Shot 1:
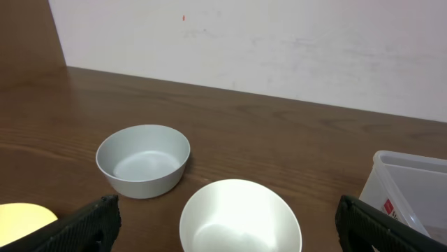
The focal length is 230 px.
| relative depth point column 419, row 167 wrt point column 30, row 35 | -28.9 centimetres |
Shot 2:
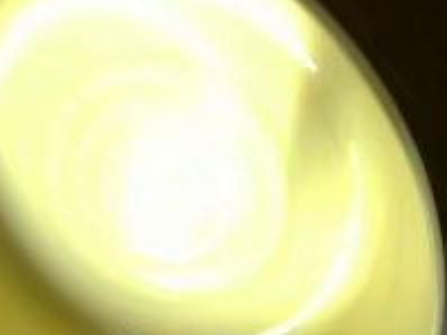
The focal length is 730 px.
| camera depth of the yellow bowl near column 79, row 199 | 16.3 centimetres |
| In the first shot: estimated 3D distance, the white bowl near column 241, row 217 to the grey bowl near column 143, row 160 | 17.4 centimetres |
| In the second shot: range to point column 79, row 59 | 15.2 centimetres |
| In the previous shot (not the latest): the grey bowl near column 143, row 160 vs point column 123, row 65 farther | Point column 123, row 65 |
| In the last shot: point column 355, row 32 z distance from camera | 13.7 centimetres |
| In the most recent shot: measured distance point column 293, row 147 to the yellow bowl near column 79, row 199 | 4.9 centimetres |
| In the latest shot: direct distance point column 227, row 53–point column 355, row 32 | 2.5 centimetres |
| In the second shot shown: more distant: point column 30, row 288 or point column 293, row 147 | Point column 30, row 288 |
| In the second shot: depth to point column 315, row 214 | 14.9 centimetres |
